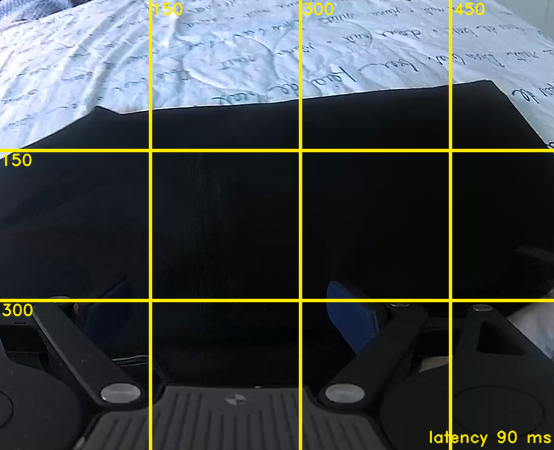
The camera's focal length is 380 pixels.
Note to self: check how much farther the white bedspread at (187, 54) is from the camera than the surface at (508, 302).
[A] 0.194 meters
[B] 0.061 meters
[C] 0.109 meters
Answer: A
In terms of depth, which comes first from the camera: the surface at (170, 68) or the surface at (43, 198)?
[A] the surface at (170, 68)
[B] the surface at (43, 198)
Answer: B
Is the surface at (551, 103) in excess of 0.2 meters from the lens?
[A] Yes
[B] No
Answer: A
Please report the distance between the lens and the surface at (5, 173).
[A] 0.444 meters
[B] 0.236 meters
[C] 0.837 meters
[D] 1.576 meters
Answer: B
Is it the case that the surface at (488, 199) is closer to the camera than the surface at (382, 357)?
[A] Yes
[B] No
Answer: B
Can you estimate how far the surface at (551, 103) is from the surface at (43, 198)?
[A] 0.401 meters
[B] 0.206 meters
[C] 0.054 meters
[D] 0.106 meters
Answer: A
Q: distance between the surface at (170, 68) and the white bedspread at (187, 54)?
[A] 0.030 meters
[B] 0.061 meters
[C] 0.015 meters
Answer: A
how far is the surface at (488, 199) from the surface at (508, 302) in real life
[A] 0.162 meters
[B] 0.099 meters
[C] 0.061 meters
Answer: C
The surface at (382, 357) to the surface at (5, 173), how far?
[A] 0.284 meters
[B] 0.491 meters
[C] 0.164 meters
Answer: A
